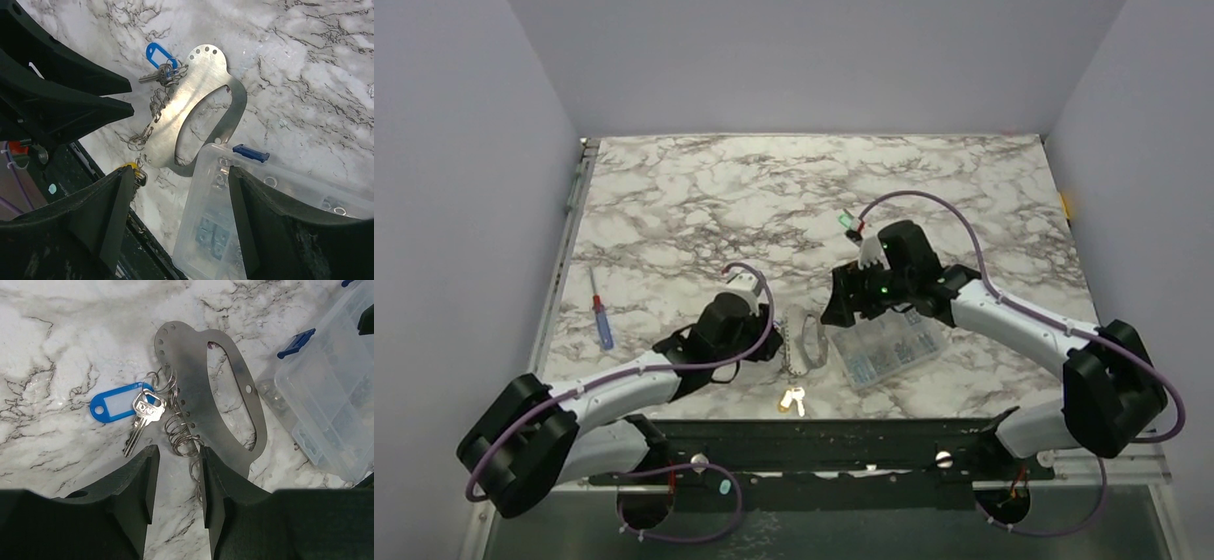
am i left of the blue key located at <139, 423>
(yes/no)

No.

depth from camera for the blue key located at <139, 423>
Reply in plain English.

The range from the camera to the blue key located at <139, 423> is 7.0 inches.

